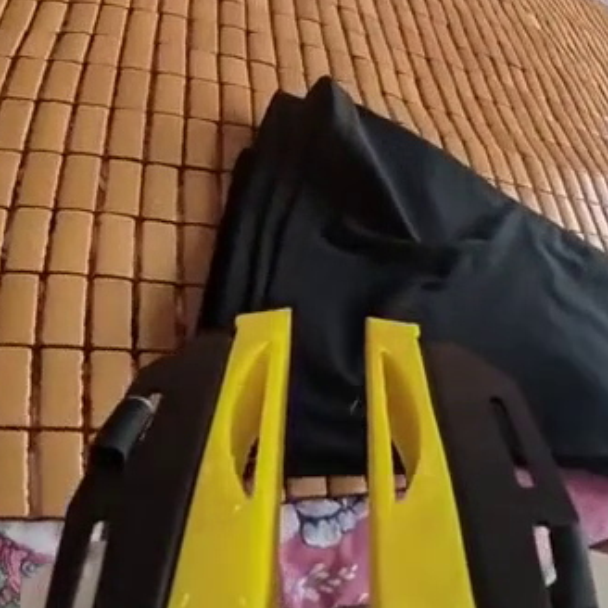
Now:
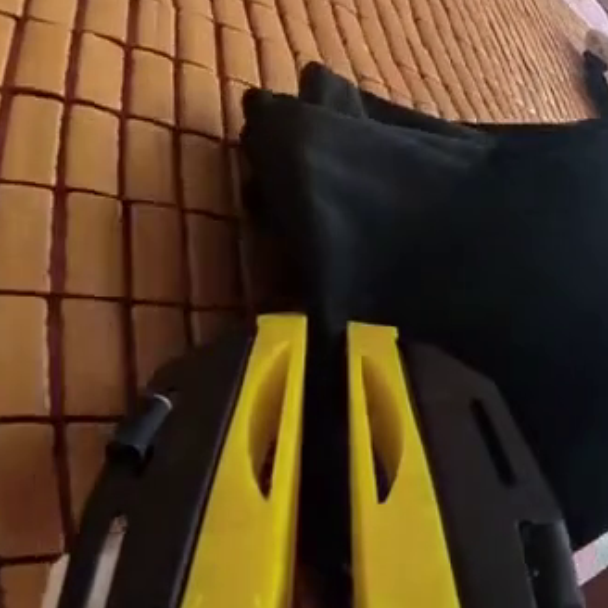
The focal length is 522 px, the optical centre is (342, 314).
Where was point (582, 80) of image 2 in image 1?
out of view
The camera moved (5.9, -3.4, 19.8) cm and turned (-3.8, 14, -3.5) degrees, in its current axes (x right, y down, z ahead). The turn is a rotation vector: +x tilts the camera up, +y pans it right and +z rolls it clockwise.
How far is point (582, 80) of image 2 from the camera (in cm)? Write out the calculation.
Match in image 1: out of view, so can't triangulate
Estimated depth ≈ 69.9 cm
